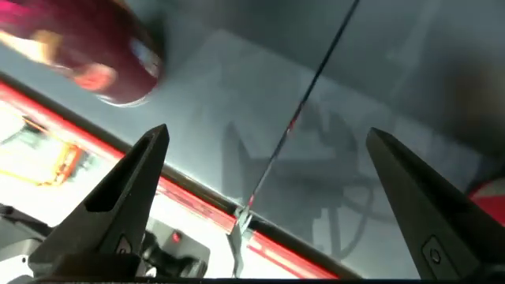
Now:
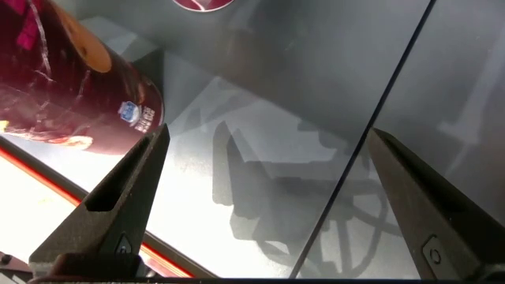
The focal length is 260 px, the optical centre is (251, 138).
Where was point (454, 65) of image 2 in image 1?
[415, 17]
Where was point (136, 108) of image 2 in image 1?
[142, 49]
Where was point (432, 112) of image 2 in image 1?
[395, 57]
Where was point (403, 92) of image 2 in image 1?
[371, 41]
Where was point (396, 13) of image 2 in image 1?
out of view
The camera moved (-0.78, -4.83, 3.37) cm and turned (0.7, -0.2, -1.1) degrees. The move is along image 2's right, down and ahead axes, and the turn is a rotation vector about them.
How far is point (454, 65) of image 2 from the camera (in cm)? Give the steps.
Same point in image 1: (415, 17)
Lens distortion: small
With the camera's turn undone = (415, 17) rotated by (-0.7, 0.2, 1.1) degrees = (418, 24)
Parallax in y = 24 − 65 = -41 px
Pixels from centre = 24 − 138 = -114 px
Depth = (focal length × move down − pixels from centre × move ahead) / parallax = (260 × (-4.83) − (-114) × 3.37) / (-41) = (-1255.8 − (-384.18)) / (-41) = -871.62 / (-41) = 21.3 cm
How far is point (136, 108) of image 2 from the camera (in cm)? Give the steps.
Same point in image 1: (142, 49)
Lens distortion: small
With the camera's turn undone = (142, 49) rotated by (-0.7, 0.2, 1.1) degrees = (145, 51)
Parallax in y = 51 − 108 = -57 px
Pixels from centre = 51 − 138 = -87 px
Depth = (focal length × move down − pixels from centre × move ahead) / parallax = (260 × (-4.83) − (-87) × 3.37) / (-57) = (-1255.8 − (-293.19)) / (-57) = -962.61 / (-57) = 16.9 cm
